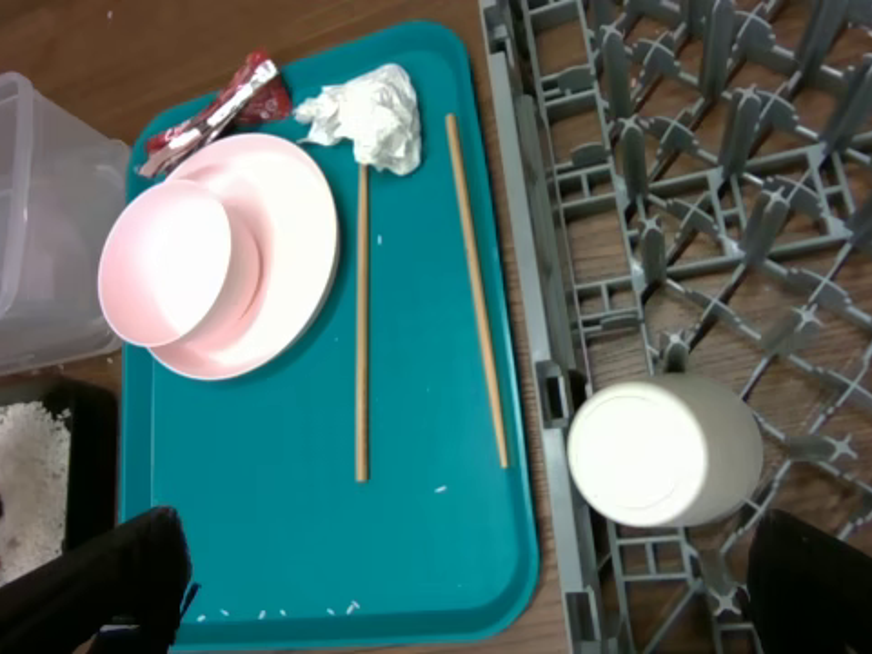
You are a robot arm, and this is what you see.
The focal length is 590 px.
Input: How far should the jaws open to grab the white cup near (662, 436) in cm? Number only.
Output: 5.7
